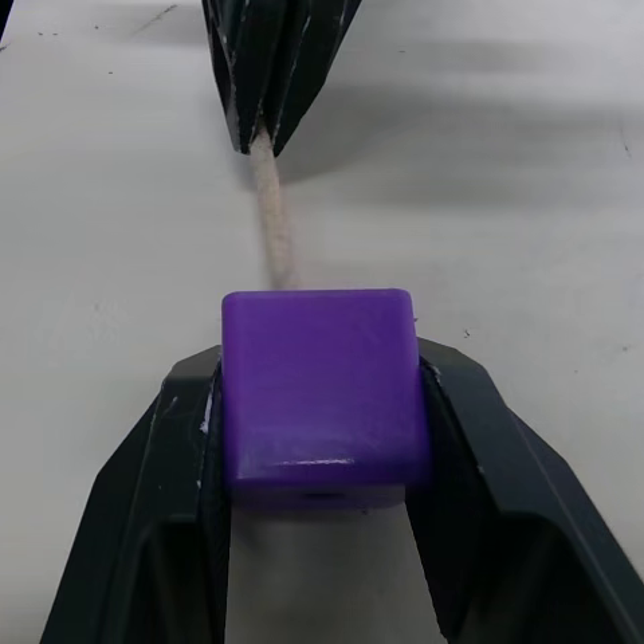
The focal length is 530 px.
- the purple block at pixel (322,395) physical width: 2.8 centimetres
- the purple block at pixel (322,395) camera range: 7.3 centimetres
